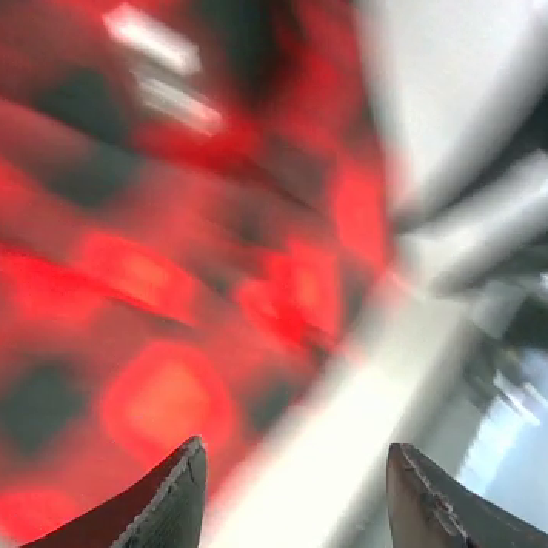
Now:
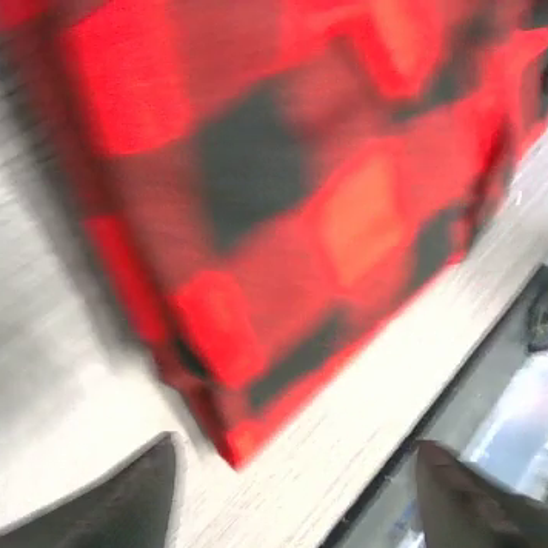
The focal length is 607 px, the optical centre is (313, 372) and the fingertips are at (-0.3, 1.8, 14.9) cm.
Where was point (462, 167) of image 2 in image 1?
[269, 337]
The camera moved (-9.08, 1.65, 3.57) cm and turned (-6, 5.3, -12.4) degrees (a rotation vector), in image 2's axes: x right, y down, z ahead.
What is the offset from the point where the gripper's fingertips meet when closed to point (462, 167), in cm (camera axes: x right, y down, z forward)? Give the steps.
In image 1: (269, 337)
Lens distortion: small
Without the rotation = (269, 337) rotated by (6, -5.3, 12.4) degrees = (227, 257)
Shift in x = 227 - 462 = -235 px
Pixels from centre = 227 - 313 = -86 px
Depth = (focal length · move right - pixels from centre · move ahead) / shift = (607 · (-9.08) - (-86) · 3.57) / (-235) = (-5511.56 - (-307.02)) / (-235) = -5204.54 / (-235) = 22.1 cm
Right of the camera = (x - centre x) · depth / focal length = (462 - 313) · 22.1 / 607 = 5.4 cm
Down from the camera = (y - centre y) · depth / focal length = (167 - 372) · 22.1 / 607 = -7.5 cm
From the fingertips = (right, down, depth) - fingertips = (5.4, -7.5, 22.1) - (-0.3, 1.8, 14.9) = (5.7, -9.3, 7.2) cm
Between the fingers? no
